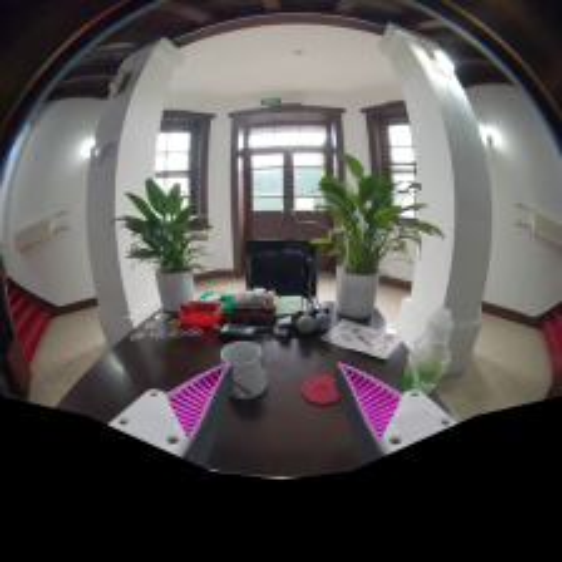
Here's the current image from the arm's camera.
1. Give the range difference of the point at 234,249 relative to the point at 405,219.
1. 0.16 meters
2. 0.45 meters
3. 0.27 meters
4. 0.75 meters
4
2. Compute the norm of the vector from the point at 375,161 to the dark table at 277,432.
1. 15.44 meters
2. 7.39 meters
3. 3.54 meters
3
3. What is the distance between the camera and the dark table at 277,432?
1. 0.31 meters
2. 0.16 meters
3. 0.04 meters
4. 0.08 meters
1
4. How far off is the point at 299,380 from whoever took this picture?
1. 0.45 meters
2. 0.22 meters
1
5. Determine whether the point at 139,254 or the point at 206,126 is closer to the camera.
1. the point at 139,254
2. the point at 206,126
1
